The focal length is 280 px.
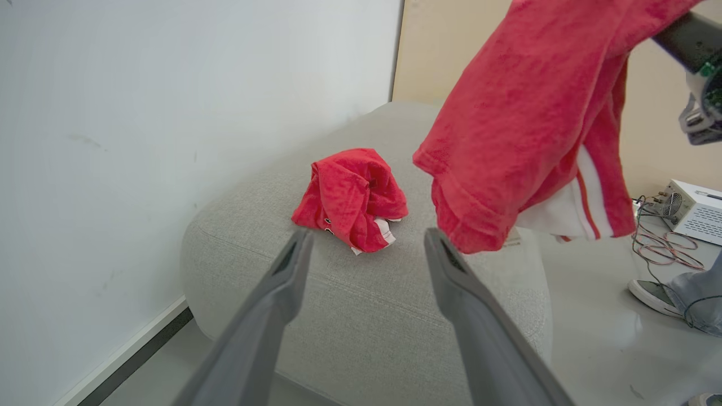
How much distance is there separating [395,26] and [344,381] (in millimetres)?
1449

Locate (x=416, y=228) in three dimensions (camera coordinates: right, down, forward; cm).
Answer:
(8.0, 1.9, 39.8)

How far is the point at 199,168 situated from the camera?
0.56 meters

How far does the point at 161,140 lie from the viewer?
0.47 m

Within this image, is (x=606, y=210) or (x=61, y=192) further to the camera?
(x=61, y=192)

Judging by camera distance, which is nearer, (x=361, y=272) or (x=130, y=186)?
(x=361, y=272)

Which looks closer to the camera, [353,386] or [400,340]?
[400,340]

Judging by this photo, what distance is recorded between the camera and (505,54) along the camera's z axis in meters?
0.17

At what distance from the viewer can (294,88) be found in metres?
0.76

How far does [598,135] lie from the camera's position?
0.18 meters

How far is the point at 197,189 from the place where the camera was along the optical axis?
1.879ft

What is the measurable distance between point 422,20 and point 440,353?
1.39m

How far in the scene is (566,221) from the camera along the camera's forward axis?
0.20 m

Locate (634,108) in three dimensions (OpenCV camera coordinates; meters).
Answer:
(1.141, -0.447, 1.087)

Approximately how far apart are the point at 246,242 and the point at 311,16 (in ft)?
2.20

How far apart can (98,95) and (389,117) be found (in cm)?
69.8

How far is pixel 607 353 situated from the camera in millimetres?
674

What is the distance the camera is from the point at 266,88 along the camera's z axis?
0.67 m

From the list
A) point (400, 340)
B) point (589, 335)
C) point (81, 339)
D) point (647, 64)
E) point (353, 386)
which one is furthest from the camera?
point (647, 64)

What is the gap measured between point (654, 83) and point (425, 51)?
939 millimetres

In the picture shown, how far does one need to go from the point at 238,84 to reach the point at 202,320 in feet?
1.59

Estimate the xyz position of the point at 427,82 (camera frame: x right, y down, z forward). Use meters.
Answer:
(0.326, -0.656, 1.343)

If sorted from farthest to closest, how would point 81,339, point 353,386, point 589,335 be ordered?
1. point 589,335
2. point 81,339
3. point 353,386
